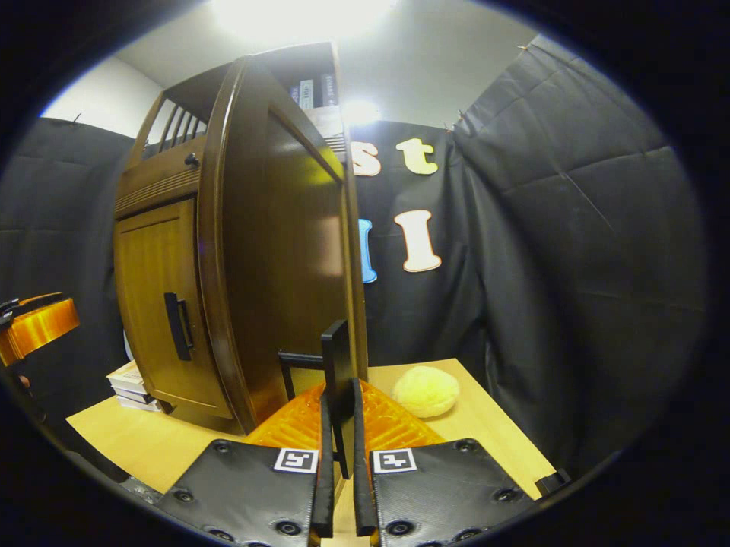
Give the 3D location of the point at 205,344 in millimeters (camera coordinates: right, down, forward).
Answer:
(-282, 144, 351)

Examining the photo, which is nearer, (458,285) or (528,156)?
(528,156)

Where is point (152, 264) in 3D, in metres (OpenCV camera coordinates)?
(-0.404, -0.023, 0.337)

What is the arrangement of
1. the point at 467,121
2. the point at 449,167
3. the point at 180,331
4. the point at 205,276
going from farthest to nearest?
the point at 449,167, the point at 467,121, the point at 180,331, the point at 205,276

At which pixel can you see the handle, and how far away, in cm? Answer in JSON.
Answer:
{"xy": [336, 365], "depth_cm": 10.5}

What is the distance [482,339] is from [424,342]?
0.921 ft

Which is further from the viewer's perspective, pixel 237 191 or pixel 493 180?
pixel 493 180

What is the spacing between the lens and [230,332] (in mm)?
105

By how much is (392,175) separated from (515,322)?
913mm

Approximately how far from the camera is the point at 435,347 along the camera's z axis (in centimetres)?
110.4

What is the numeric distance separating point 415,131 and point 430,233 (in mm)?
685

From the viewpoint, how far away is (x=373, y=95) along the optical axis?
3.823ft

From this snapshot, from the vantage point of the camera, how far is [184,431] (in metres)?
0.353

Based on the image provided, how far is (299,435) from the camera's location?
7.2 centimetres

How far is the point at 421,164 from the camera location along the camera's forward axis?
110.3 cm

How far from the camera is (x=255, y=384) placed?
0.113m

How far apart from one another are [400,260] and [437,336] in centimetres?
45.2

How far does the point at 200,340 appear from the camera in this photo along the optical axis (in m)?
0.351
